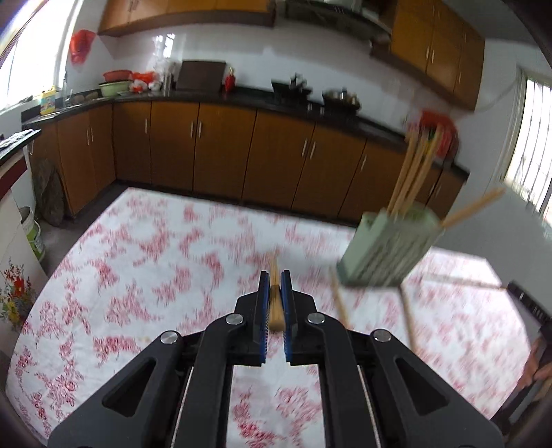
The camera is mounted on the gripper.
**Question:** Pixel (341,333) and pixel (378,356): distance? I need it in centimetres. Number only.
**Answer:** 1.7

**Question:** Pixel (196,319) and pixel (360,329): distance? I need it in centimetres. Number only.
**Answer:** 21.3

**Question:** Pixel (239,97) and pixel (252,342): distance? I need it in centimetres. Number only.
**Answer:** 155.5

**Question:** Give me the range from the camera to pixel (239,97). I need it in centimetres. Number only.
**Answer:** 129.1

